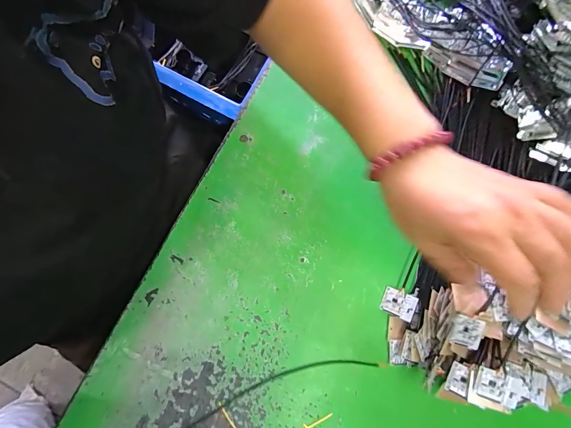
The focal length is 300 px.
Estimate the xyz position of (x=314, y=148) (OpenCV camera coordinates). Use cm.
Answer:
(3.3, -7.5, 34.8)

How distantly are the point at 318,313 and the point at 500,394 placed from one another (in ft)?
0.539

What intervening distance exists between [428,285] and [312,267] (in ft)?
0.389

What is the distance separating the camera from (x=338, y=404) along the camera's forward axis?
0.994 feet

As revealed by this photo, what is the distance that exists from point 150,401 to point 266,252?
0.610 feet

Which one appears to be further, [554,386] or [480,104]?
[480,104]

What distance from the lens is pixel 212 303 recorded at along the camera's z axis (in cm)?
31.5

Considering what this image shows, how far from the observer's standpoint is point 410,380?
0.305 m

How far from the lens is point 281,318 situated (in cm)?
31.5

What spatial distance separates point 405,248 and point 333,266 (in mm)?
77

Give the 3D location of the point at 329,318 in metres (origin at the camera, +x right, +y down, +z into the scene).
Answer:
(0.046, 0.109, 0.315)

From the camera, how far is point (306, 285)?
32.1 cm

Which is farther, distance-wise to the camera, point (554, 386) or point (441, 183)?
point (554, 386)

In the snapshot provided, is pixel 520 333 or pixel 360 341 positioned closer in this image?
pixel 520 333

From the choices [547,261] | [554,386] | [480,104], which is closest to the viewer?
[547,261]

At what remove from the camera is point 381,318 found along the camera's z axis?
0.318m

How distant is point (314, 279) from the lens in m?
0.323

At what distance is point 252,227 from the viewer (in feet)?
1.089

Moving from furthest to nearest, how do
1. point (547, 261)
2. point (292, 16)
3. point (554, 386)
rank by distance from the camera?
point (554, 386), point (292, 16), point (547, 261)

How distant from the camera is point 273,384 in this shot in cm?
30.6

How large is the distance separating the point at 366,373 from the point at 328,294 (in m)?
0.086

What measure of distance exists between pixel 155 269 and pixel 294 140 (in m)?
0.210

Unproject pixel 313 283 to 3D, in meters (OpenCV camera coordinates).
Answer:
(0.030, 0.074, 0.322)
